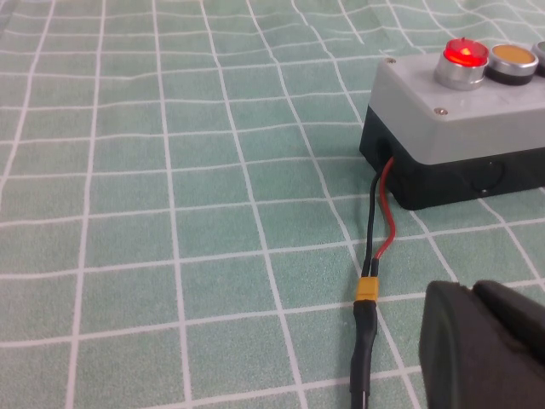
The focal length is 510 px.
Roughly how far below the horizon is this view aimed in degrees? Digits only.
43
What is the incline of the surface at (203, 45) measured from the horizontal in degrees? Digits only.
0
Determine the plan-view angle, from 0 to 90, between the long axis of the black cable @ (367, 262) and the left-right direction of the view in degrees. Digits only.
77
